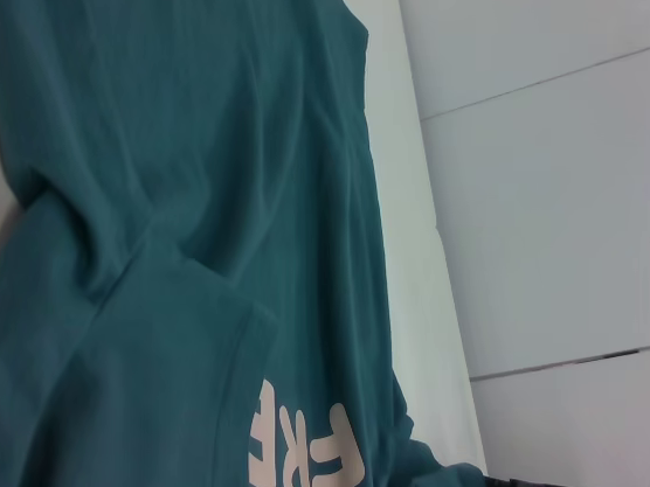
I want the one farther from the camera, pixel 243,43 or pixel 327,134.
Pixel 327,134.
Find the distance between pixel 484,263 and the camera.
96.4 cm.
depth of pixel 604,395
87.2 cm.
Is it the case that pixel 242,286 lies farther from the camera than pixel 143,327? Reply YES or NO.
YES.
